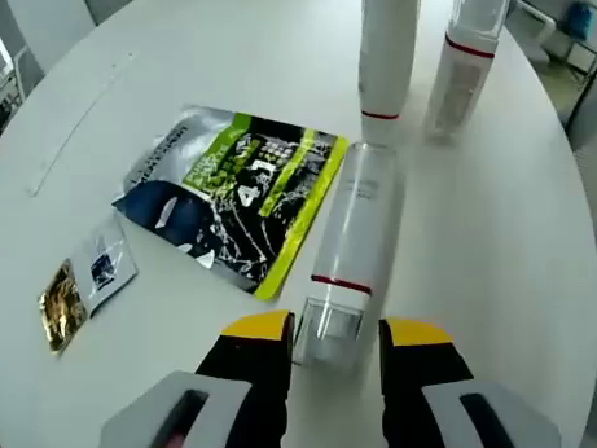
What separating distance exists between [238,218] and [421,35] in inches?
11.54

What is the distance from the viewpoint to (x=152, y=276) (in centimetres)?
16.1

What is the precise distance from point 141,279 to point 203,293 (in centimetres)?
5.0

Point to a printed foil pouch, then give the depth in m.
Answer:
[231, 192], 0.175 m

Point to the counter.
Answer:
(163,53)

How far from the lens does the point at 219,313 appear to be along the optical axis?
146 millimetres

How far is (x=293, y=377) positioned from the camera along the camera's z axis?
0.415 ft

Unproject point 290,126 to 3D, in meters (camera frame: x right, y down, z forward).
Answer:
(-0.007, -0.072, 0.194)

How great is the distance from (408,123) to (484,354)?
0.17 meters

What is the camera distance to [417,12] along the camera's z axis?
90mm

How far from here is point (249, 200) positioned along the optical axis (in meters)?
0.17

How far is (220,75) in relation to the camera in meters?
0.24

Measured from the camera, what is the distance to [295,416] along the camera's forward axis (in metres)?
0.12

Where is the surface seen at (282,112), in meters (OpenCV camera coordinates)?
(-0.014, -0.089, 0.206)

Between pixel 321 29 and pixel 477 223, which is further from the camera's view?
pixel 321 29

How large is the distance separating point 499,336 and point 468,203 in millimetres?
86

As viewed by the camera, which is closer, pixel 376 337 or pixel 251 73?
pixel 376 337

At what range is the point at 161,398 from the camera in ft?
0.19

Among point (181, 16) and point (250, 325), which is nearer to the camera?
point (250, 325)
